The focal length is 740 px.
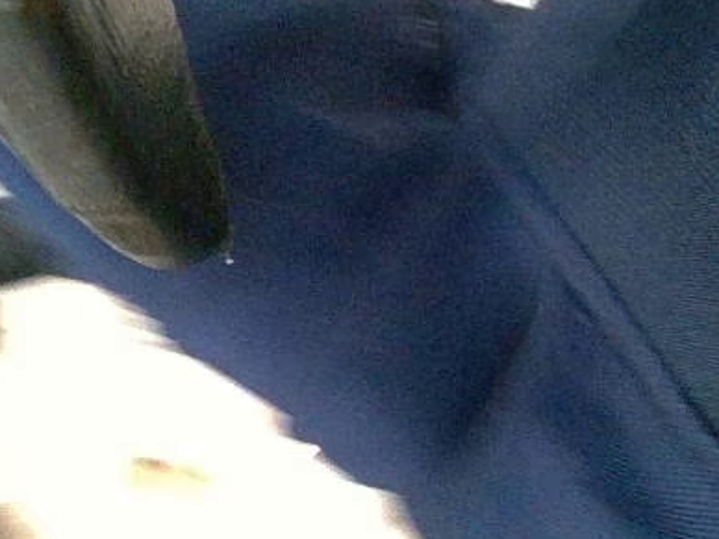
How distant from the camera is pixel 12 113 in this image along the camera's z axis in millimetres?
67

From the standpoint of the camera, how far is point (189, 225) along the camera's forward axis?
0.293ft

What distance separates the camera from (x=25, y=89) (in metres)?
0.064

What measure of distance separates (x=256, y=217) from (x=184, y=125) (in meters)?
0.025

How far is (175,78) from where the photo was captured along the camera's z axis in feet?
0.250

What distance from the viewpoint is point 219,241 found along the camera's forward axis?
99 millimetres

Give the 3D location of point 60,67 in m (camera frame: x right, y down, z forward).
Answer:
(-0.024, -0.016, 0.062)

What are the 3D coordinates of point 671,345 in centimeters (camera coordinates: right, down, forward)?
(3.1, 0.8, 7.1)

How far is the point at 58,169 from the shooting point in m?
0.072

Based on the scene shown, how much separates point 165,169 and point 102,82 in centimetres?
1.4

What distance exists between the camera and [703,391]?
0.066 metres

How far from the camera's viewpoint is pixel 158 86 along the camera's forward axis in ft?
0.240

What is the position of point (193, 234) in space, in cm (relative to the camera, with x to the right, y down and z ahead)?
(-2.0, -0.4, 9.2)

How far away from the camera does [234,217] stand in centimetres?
10.3
